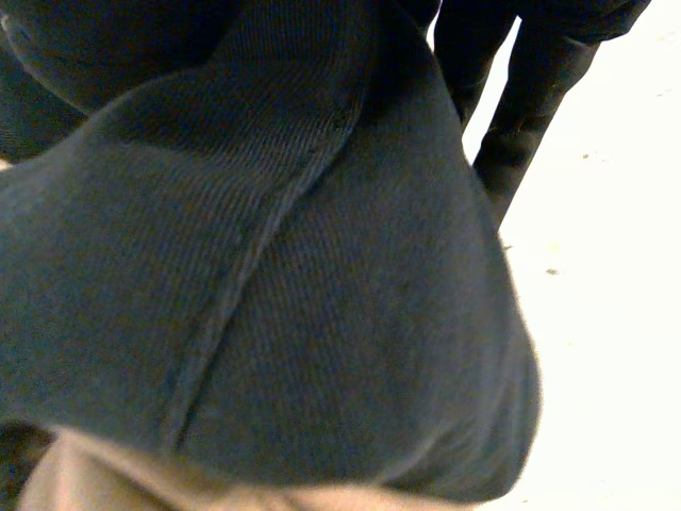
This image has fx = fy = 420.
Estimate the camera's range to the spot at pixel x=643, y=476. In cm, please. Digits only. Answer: 41.4
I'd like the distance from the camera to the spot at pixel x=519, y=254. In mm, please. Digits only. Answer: 479
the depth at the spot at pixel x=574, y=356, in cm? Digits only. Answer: 44.8
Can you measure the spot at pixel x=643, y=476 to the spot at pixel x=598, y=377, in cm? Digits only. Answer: 9.9
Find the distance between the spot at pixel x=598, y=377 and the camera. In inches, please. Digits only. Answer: 17.3
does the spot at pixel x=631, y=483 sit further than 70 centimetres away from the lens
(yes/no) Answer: no
